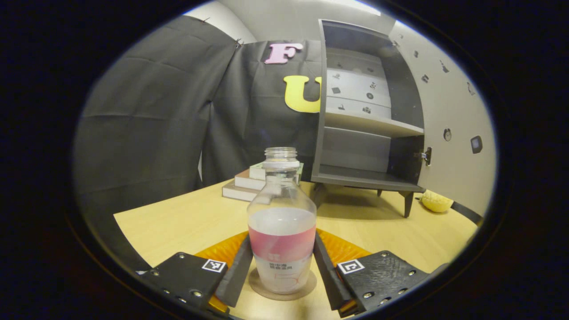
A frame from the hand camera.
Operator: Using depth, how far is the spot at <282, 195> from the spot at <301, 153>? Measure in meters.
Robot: roughly 0.737 m
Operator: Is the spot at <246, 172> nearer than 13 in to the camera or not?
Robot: no
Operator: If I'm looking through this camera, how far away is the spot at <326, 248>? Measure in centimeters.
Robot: roughly 9.2 cm
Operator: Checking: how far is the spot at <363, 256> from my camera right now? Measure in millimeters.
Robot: roughly 70 mm
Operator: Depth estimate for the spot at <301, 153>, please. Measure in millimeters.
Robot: roughly 832 mm
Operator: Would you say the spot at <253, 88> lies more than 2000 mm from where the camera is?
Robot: no
